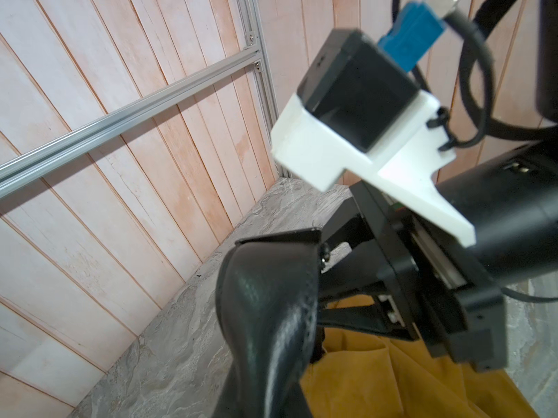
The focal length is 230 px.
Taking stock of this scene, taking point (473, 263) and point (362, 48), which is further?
point (473, 263)

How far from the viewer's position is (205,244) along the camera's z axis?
60.1 cm

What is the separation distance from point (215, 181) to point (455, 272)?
1.829 ft

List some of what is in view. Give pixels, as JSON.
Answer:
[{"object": "belt", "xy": [265, 307]}]

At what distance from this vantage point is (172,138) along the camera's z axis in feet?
1.60

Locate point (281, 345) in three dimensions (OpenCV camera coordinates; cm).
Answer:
(0.1, 3.5, 6.3)

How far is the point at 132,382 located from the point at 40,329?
0.591 feet

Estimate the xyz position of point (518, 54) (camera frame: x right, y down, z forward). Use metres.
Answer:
(0.412, -0.249, 0.446)

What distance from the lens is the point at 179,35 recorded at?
0.47m

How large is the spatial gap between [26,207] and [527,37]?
83.1 centimetres

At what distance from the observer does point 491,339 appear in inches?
4.02

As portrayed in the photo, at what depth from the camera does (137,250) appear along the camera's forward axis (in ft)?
1.50

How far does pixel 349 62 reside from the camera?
0.07 metres

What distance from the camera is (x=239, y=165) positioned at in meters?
0.66

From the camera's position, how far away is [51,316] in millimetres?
348

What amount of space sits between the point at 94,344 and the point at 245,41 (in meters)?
0.72

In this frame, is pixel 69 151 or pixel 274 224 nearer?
pixel 69 151

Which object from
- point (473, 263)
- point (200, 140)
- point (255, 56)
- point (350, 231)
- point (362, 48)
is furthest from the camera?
point (255, 56)
